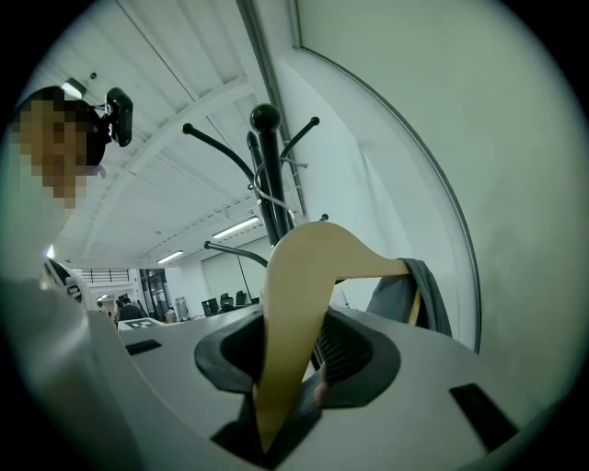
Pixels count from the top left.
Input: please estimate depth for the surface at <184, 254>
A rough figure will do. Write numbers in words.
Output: fourteen feet
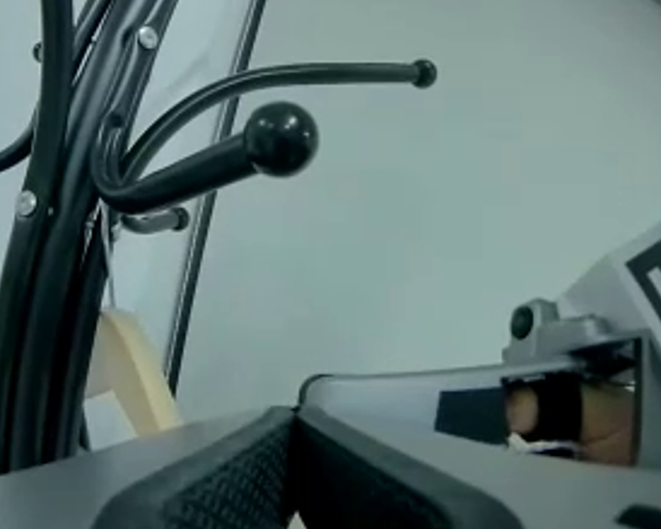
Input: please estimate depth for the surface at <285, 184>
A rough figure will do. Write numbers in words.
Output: two feet
